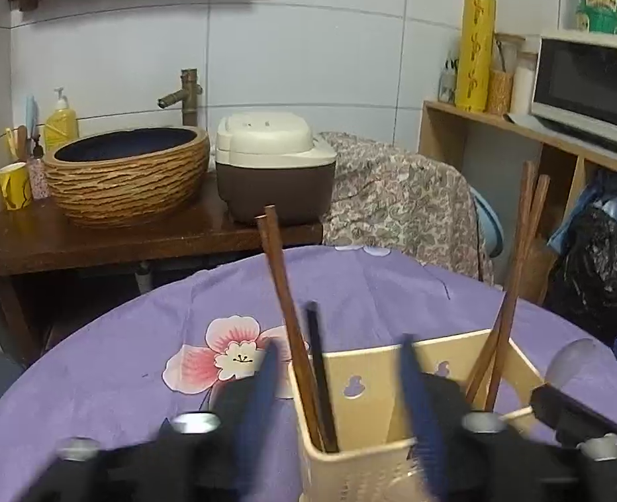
3D distance between the surface at <351, 16> and the surface at <589, 69>	69 centimetres
the surface at <94, 106> / the surface at <52, 90> distance	14 centimetres
the surface at <351, 16> distance from lens	106 centimetres
the surface at <390, 204> z distance from camera	81 centimetres
the surface at <52, 90> camera range	90 centimetres
the surface at <114, 238> depth from viewpoint	71 centimetres
